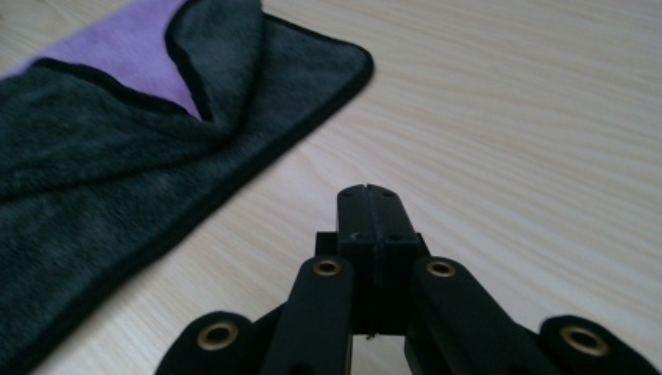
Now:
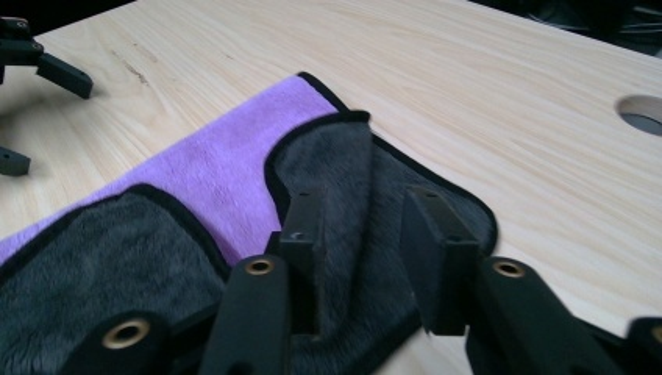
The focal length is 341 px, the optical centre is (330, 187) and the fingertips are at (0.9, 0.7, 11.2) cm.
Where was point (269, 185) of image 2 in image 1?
[170, 52]
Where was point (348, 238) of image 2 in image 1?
[238, 70]
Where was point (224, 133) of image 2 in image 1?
[125, 21]
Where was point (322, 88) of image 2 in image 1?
out of view
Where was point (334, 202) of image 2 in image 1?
[227, 51]
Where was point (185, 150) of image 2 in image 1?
[86, 36]
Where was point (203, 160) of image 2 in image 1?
[106, 42]
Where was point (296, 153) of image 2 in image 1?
[191, 20]
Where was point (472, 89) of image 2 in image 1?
out of view
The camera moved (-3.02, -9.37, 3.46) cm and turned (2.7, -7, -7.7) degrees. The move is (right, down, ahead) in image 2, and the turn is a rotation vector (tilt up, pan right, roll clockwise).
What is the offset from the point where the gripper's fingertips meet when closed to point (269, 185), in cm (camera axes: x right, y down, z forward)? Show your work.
Same point in image 1: (170, 52)
Lens distortion: small
Without the rotation = (170, 52) rotated by (-2.7, 7, 7.7) degrees = (237, 60)
Parallax in y = 60 - 185 = -125 px
Pixels from centre = 60 - 187 = -127 px
Depth = (focal length * move down - pixels from centre * move ahead) / parallax = (341 * (-9.37) - (-127) * 3.46) / (-125) = (-3195.17 - (-439.42)) / (-125) = -2755.75 / (-125) = 22.0 cm
Right of the camera = (x - centre x) * depth / focal length = (269 - 330) * 22.0 / 341 = -3.9 cm
Down from the camera = (y - centre y) * depth / focal length = (185 - 187) * 22.0 / 341 = -0.1 cm
Offset = (right, down, depth) - fingertips = (-3.9, -0.1, 22.0) - (0.9, 0.7, 11.2) = (-4.8, -0.8, 10.8) cm
If I closed now, would that point be between the fingertips? no
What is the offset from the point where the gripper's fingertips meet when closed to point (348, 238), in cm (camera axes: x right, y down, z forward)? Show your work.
Same point in image 1: (238, 70)
Lens distortion: small
Without the rotation = (238, 70) rotated by (-2.7, 7, 7.7) degrees = (297, 82)
Parallax in y = 82 - 238 = -156 px
Pixels from centre = 82 - 187 = -105 px
Depth = (focal length * move down - pixels from centre * move ahead) / parallax = (341 * (-9.37) - (-105) * 3.46) / (-156) = (-3195.17 - (-363.3)) / (-156) = -2831.87 / (-156) = 18.2 cm
Right of the camera = (x - centre x) * depth / focal length = (348 - 330) * 18.2 / 341 = 1.0 cm
Down from the camera = (y - centre y) * depth / focal length = (238 - 187) * 18.2 / 341 = 2.7 cm
Offset = (right, down, depth) - fingertips = (1.0, 2.7, 18.2) - (0.9, 0.7, 11.2) = (0.1, 2.0, 7.0) cm
If I closed now, would that point be between the fingertips? no
